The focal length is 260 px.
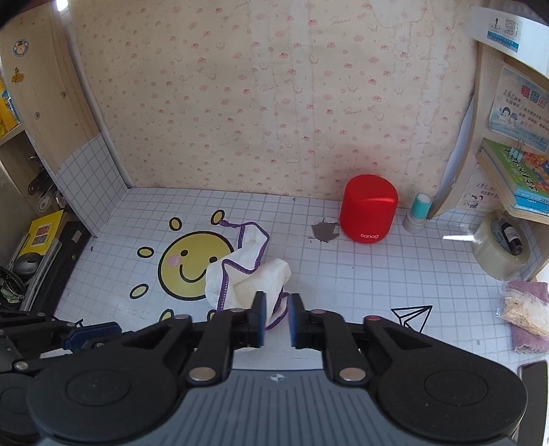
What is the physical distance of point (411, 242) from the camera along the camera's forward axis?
0.352 meters

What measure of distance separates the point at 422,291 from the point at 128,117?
0.512 m

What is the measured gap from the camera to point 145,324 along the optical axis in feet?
0.961

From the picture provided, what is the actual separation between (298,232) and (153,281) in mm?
224

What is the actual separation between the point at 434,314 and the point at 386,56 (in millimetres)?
320

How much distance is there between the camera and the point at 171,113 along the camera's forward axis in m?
0.323

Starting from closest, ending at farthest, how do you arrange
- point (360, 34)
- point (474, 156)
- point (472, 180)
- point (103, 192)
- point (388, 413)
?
point (388, 413)
point (360, 34)
point (474, 156)
point (472, 180)
point (103, 192)

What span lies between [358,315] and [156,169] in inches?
16.35

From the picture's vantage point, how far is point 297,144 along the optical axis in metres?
0.341

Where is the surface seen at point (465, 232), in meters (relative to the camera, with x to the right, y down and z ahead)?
(0.324, -0.012, 0.353)

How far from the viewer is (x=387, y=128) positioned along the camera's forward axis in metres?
0.288

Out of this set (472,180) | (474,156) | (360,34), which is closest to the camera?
(360,34)

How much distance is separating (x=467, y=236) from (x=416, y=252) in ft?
0.397

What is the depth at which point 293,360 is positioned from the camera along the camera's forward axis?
262mm

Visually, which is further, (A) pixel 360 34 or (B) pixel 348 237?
(B) pixel 348 237

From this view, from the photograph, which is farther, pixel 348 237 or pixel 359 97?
pixel 348 237

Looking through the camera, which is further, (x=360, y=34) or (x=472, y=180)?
(x=472, y=180)

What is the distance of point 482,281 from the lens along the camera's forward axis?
0.963 feet

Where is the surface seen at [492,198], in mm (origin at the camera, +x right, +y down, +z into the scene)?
(347, -65, 298)

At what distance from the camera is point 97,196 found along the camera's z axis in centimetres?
38.5

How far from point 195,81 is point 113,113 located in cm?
17.3

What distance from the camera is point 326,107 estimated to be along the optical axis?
11.23 inches

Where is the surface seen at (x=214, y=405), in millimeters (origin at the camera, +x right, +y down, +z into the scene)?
(-13, 36, 45)
